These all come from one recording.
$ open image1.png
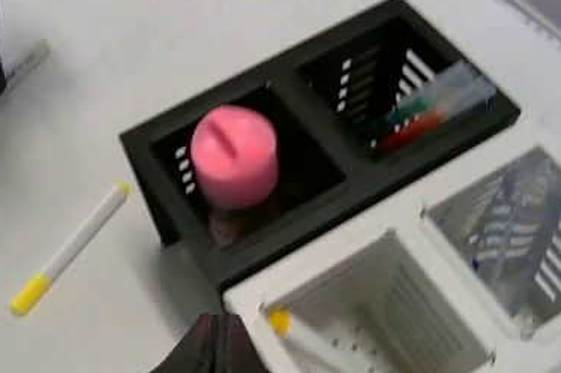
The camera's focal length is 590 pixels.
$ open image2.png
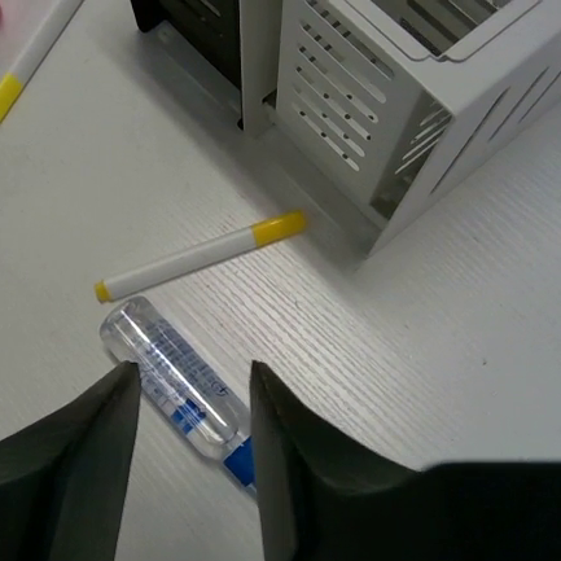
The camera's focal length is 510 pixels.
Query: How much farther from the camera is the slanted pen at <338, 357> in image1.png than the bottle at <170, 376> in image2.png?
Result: 4.5 centimeters
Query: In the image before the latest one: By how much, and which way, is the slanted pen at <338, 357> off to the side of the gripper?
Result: 5.4 centimeters right
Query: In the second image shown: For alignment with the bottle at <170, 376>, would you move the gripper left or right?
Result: left
